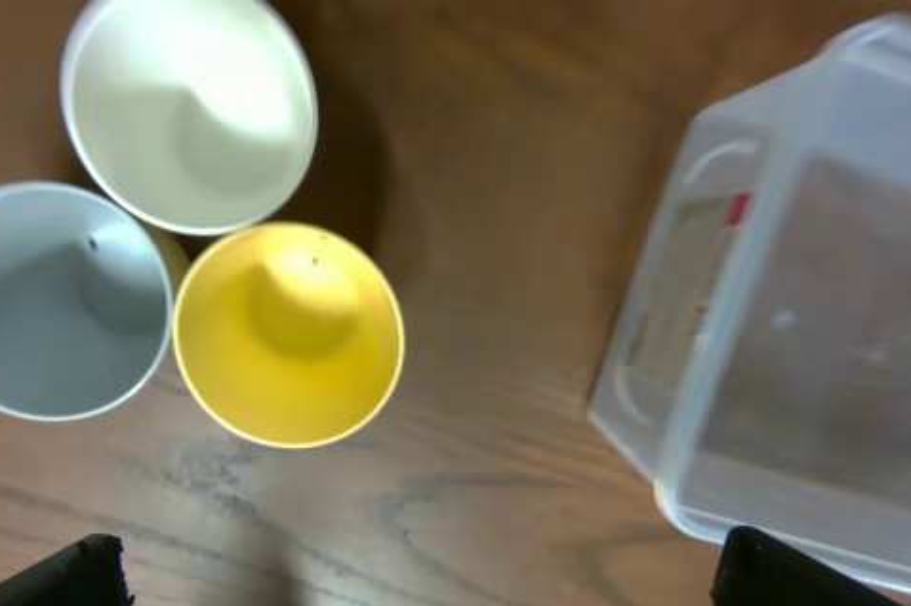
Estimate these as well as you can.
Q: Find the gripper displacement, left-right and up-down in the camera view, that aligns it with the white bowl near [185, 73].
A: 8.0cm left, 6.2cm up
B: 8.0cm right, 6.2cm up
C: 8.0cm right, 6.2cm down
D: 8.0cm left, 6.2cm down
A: A
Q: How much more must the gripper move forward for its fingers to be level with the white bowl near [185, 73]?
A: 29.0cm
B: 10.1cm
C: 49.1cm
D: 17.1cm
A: D
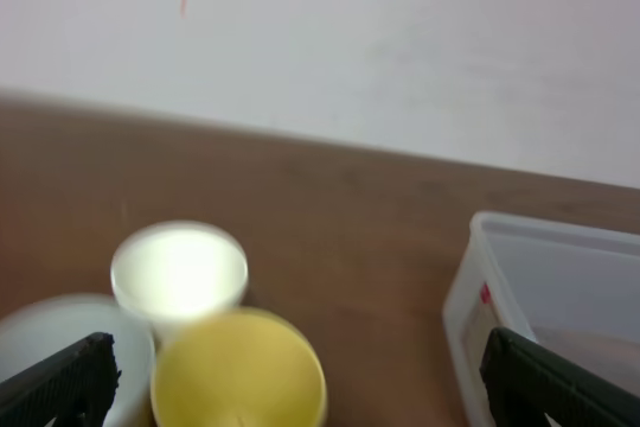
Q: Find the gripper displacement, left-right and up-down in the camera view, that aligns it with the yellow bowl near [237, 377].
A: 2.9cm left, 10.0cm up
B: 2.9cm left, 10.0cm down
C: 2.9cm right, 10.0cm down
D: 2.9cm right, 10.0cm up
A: B
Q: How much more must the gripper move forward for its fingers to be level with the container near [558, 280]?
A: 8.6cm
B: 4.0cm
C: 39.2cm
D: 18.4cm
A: D
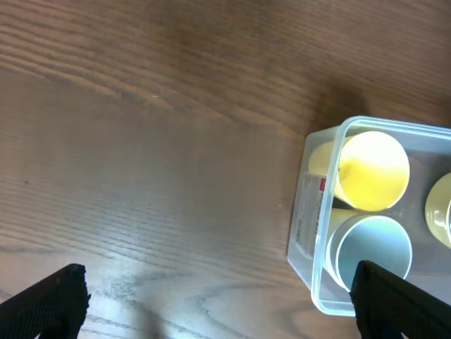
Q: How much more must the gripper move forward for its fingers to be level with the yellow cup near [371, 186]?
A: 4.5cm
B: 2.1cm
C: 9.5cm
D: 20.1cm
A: D
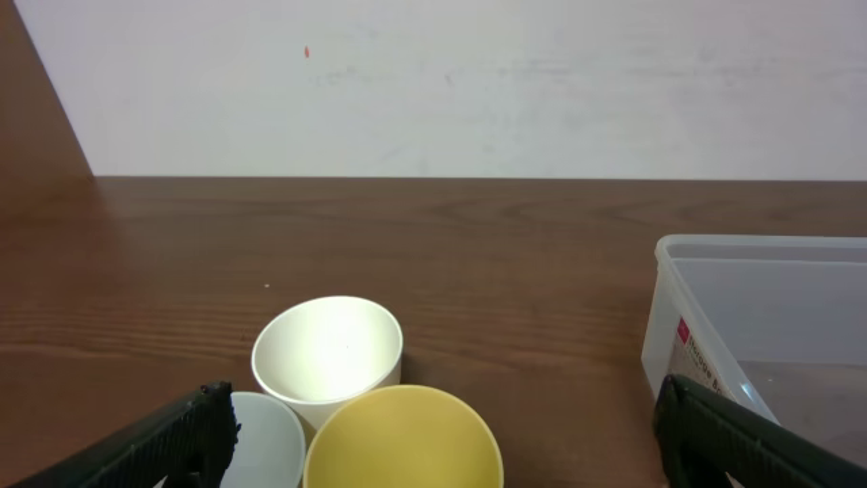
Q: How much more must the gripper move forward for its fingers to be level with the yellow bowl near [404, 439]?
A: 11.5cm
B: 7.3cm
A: B
